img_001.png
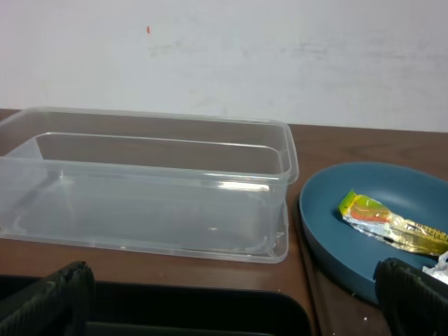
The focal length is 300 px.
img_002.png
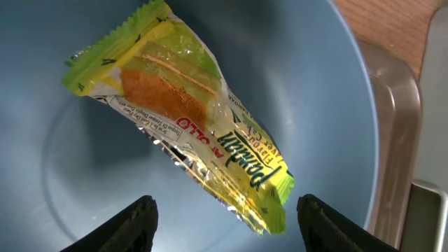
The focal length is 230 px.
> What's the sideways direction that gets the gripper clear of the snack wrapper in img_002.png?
Right.
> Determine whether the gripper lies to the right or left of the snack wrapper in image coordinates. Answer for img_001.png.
Left.
